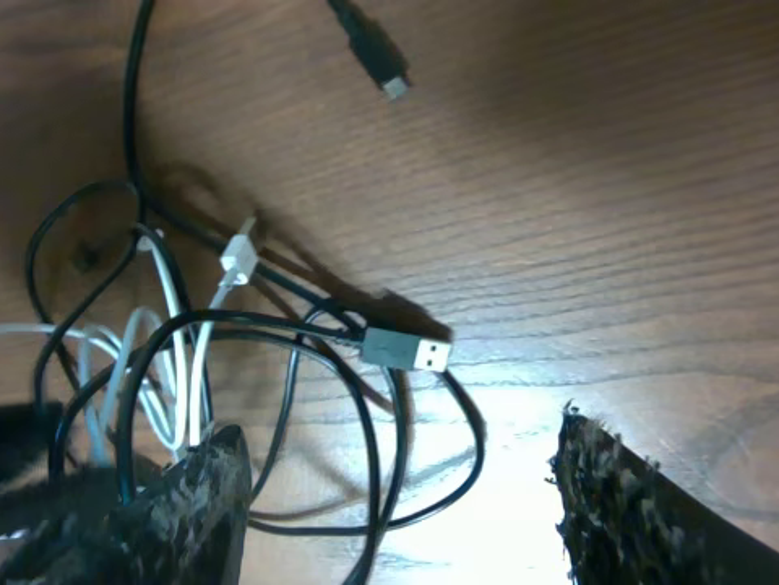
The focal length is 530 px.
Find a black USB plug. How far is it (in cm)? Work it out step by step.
Location: (408, 348)
Edges: (361, 343), (448, 361)
Size in the image = √((448 − 361)² + (361 − 343)²) = 89 px
Actual size ≈ 3.5 cm
Distance from the camera = focal length × actual size ÷ size in the image = 530 × 3.5 ÷ 89 = 20.8 cm
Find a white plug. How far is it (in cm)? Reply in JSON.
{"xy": [237, 257], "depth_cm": 20.2}
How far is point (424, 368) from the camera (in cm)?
20.5
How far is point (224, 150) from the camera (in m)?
0.213
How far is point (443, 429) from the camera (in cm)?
21.1
